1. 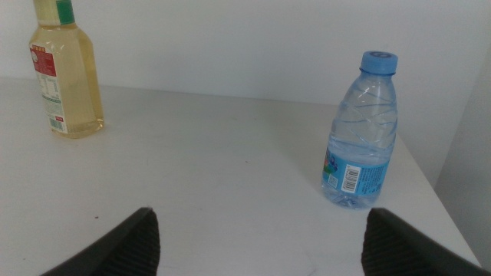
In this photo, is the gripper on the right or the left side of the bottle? Right
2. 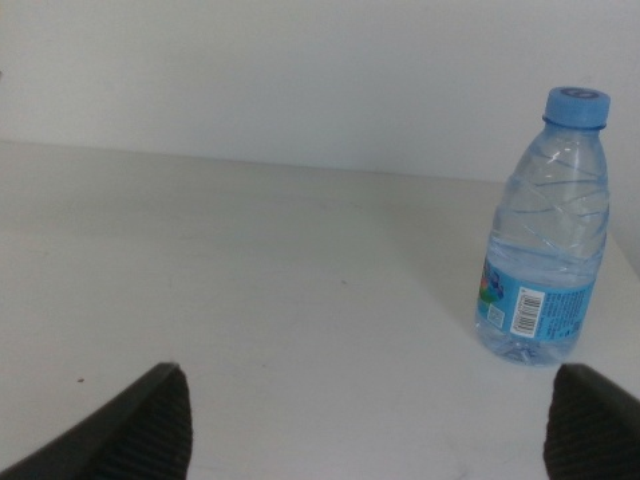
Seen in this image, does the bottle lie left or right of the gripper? Right
